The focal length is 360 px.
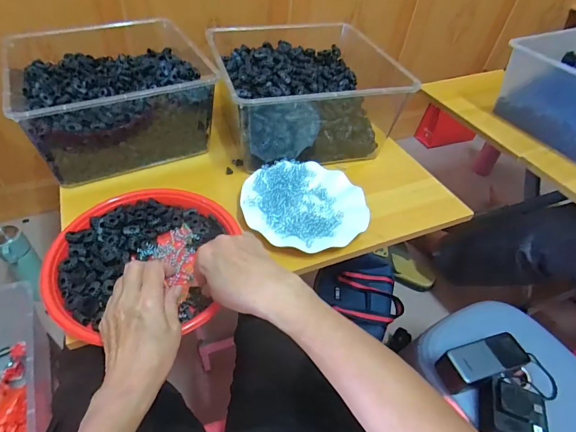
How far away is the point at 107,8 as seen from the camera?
0.852m

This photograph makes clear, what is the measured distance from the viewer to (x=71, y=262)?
1.393 feet

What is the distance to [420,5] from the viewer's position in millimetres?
1214

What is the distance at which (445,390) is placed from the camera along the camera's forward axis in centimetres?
59.5

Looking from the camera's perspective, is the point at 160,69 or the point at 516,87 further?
the point at 516,87

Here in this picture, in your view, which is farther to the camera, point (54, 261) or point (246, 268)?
point (54, 261)

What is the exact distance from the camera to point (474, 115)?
0.832m

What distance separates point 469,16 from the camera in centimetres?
142.3

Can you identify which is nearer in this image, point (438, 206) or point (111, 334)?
point (111, 334)

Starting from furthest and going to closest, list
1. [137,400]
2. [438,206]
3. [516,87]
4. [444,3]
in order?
1. [444,3]
2. [516,87]
3. [438,206]
4. [137,400]

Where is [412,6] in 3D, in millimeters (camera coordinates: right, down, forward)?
(396, -674, 1207)

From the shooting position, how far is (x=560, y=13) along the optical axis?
4.968 ft

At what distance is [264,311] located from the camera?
32.6 cm

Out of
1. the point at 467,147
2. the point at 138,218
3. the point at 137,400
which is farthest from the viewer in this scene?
the point at 467,147

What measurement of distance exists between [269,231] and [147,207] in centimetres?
18.0

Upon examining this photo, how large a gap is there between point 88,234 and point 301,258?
0.283 meters

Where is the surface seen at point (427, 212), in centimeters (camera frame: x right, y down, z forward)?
(21.6, -0.5, 59.0)

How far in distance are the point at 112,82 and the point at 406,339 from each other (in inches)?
33.52

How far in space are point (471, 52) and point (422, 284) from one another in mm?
1009

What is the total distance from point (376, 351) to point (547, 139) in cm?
64.9

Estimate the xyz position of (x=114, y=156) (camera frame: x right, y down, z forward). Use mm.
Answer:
(-276, -94, 560)

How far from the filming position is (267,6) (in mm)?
1025

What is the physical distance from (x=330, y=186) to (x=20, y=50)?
82.5cm
